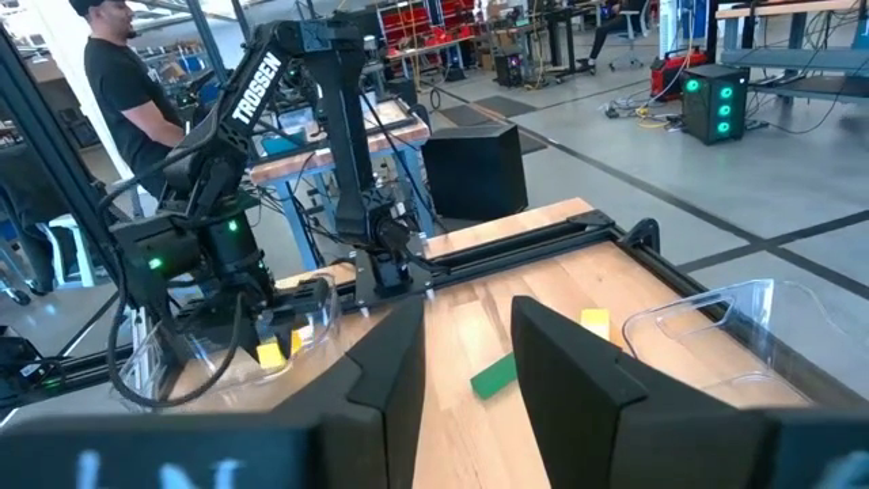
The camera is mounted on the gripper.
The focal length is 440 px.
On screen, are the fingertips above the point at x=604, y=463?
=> Yes.
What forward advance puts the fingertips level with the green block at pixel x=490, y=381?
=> 309 millimetres.
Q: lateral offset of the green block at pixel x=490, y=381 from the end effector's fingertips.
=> Right: 54 millimetres.
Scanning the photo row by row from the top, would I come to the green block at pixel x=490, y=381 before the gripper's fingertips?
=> No.
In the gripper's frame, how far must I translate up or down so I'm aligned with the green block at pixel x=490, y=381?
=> Down: 264 millimetres.
